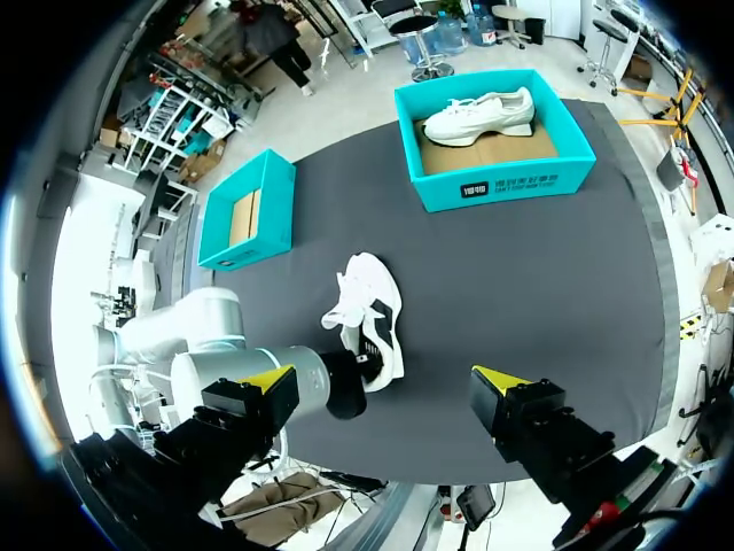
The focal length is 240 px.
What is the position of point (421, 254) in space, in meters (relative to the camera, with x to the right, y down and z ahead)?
(0.079, -0.062, 0.519)

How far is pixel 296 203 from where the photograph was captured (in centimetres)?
67.9

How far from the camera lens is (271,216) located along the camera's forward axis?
58.8cm

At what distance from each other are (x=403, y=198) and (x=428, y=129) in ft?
0.61

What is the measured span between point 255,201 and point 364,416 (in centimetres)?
79.4

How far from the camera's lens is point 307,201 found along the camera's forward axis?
66.3cm

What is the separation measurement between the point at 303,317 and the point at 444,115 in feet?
2.05

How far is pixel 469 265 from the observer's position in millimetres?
478

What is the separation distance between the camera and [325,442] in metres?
0.55

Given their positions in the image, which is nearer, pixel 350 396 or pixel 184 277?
pixel 350 396

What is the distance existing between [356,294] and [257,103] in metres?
3.64

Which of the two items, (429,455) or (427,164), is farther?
(427,164)

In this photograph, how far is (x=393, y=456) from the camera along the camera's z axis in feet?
1.57

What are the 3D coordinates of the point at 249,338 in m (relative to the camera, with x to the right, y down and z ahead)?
(-0.450, 0.184, 0.696)

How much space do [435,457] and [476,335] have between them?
306mm

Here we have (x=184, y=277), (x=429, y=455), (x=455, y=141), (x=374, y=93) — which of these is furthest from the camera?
(x=374, y=93)

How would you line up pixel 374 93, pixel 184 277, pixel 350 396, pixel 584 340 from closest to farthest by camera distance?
pixel 350 396
pixel 584 340
pixel 184 277
pixel 374 93

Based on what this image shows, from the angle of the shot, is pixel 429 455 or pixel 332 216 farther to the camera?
pixel 332 216

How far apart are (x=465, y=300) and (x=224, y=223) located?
89.9 cm

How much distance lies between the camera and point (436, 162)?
0.53m

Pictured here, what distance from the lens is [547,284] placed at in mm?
413

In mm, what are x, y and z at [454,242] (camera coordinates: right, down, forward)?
(149, -85, 495)

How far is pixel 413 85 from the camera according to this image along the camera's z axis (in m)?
0.43
